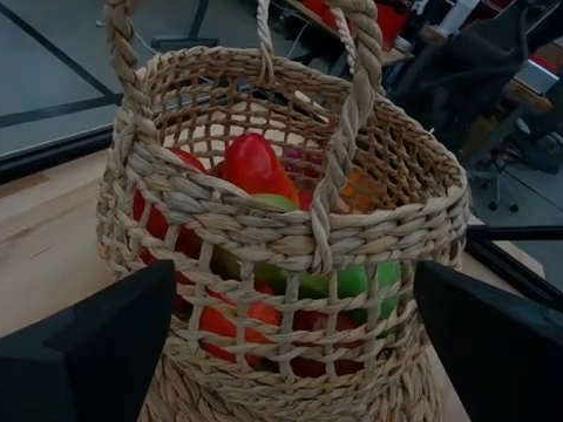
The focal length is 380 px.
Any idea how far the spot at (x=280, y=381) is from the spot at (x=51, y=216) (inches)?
It's about 11.7 inches.
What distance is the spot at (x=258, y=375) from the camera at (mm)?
Estimated at 226 millimeters.
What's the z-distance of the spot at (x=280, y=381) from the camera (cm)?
I'd estimate 23.0 centimeters.
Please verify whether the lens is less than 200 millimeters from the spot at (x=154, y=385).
No
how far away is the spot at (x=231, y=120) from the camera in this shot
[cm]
About 42.0 centimeters.
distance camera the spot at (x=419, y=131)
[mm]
360 millimeters from the camera.
